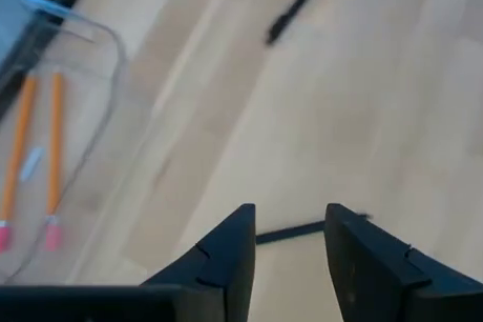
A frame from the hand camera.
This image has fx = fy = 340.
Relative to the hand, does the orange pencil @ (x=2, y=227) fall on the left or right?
left
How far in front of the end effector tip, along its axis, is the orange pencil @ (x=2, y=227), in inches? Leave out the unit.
7.9
